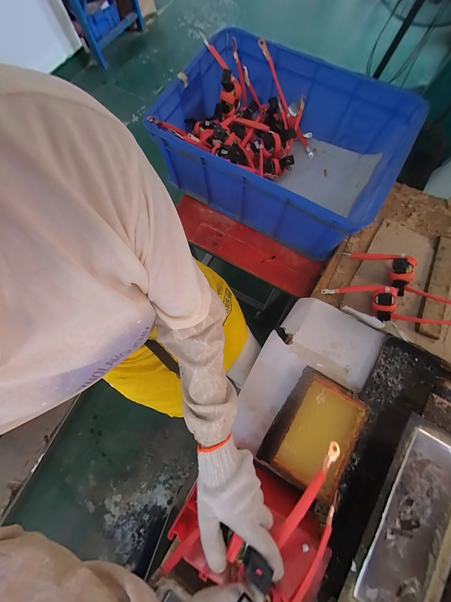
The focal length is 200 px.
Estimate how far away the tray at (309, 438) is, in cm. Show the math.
Edges: (342, 387), (290, 483)
True size ≈ 23.3 cm
Size in the image = √((342 - 290)² + (483 - 387)²) = 109 px
Depth = focal length × true size / size in the image = 200 × 23.3 / 109 = 42.8 cm
